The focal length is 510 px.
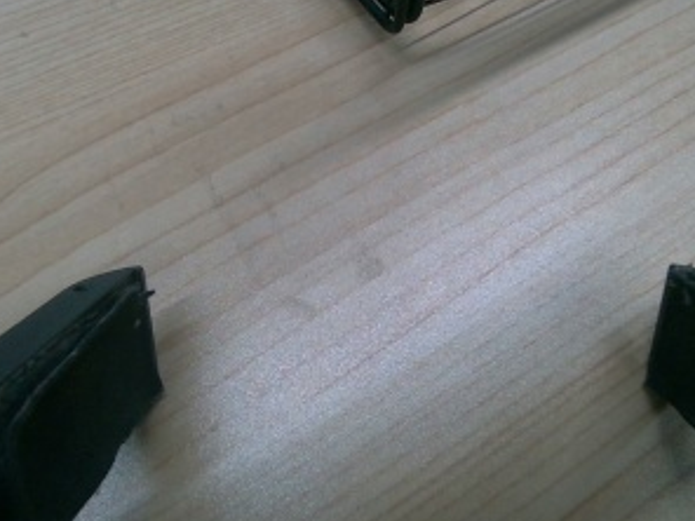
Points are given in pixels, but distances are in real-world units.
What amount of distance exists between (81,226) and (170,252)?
0.83 inches

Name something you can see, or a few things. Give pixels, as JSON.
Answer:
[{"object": "wire basket", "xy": [383, 1]}]

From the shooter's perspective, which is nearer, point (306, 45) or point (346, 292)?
point (346, 292)

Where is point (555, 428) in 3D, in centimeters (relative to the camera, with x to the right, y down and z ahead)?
(3.8, 3.1, 9.4)

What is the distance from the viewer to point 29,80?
12.5 cm

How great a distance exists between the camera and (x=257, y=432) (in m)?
0.093

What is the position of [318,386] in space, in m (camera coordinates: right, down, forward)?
(-0.006, 0.024, 0.097)

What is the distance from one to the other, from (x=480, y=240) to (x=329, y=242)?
0.104 ft

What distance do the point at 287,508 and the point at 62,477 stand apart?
4.0cm

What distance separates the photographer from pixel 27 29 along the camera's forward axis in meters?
0.132

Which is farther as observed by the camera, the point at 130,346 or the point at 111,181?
the point at 111,181

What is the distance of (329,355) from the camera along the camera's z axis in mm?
99

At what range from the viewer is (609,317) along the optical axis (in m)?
0.102

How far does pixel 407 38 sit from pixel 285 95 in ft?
0.116

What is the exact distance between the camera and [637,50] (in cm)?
12.8

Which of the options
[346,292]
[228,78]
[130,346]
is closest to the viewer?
[130,346]

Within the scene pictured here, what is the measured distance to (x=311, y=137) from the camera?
0.118 metres

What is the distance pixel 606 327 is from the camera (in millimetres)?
101
